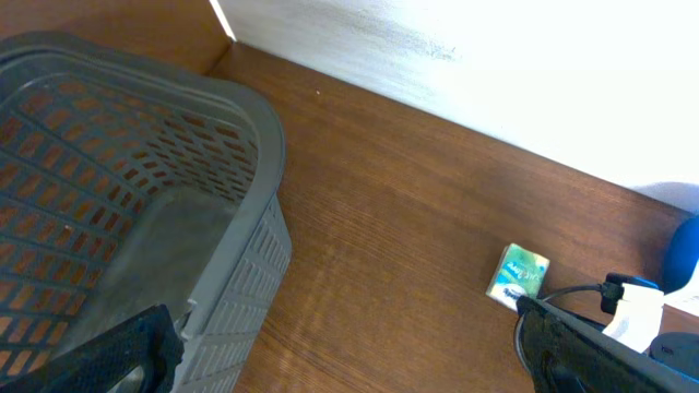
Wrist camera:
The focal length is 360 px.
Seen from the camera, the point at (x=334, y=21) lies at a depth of 52.0 centimeters.
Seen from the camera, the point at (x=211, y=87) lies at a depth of 27.5 centimeters.
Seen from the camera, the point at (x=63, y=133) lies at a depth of 37.6 centimeters.
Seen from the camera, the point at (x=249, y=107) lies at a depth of 26.1 centimeters.
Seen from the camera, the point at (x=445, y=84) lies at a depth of 52.0 centimeters.
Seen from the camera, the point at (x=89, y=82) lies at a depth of 32.6 centimeters.
